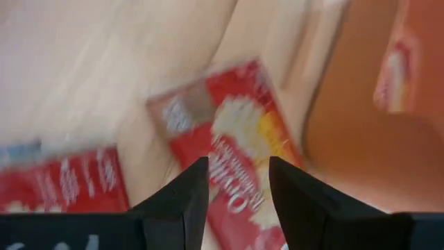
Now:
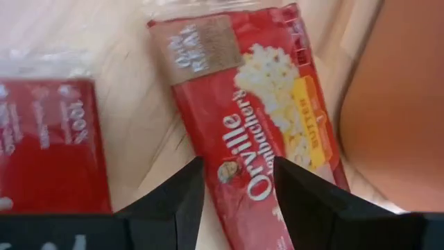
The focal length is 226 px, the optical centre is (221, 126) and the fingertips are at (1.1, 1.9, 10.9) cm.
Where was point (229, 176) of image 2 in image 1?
[214, 196]
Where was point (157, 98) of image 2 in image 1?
[157, 149]
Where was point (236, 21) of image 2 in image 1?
[209, 87]
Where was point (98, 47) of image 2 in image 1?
[113, 124]
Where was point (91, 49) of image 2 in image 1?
[111, 125]
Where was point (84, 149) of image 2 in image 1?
[114, 193]
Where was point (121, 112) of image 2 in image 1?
[134, 163]
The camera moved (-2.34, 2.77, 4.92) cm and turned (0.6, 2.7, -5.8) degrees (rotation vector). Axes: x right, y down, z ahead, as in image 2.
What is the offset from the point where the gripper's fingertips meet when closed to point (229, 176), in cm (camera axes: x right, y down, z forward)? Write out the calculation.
In image 1: (214, 196)
Lens distortion: small
Corrected for the turn = (214, 196) rotated by (-0.6, -2.7, 5.8) degrees = (196, 197)
Disparity in x = 196 − 229 = -33 px
Pixels from centre = 196 − 221 = -25 px
Depth = (focal length × move right − pixels from centre × move ahead) / disparity = (226 × (-2.34) − (-25) × 4.92) / (-33) = (-528.84 − (-123)) / (-33) = -405.84 / (-33) = 12.3 cm
Right of the camera = (x − centre x) × depth / focal length = (229 − 221) × 12.3 / 226 = 0.4 cm
Down from the camera = (y − centre y) × depth / focal length = (176 − 126) × 12.3 / 226 = 2.7 cm
From the fingertips = (right, down, depth) − fingertips = (0.4, 2.7, 12.3) − (1.1, 1.9, 10.9) = (-0.7, 0.8, 1.4) cm
If I closed now, would that point be between the fingertips? maybe
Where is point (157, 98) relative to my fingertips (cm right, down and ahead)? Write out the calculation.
In image 1: (157, 149)
Lens distortion: small
Corrected for the turn = (157, 149) rotated by (-0.6, -2.7, 5.8) degrees = (143, 145)
Disparity in y = 145 − 98 = 47 px
Pixels from centre = 145 − 126 = 19 px
Depth = (focal length × move down − pixels from centre × move ahead) / disparity = (226 × 2.77 − 19 × 4.92) / 47 = (626.02 − 93.48) / 47 = 532.54 / 47 = 11.3 cm
Right of the camera = (x − centre x) × depth / focal length = (157 − 221) × 11.3 / 226 = -3.2 cm
Down from the camera = (y − centre y) × depth / focal length = (98 − 126) × 11.3 / 226 = -1.4 cm
From the fingertips = (right, down, depth) − fingertips = (-3.2, -1.4, 11.3) − (1.1, 1.9, 10.9) = (-4.3, -3.3, 0.4) cm
If I closed now, would that point be between the fingertips? no
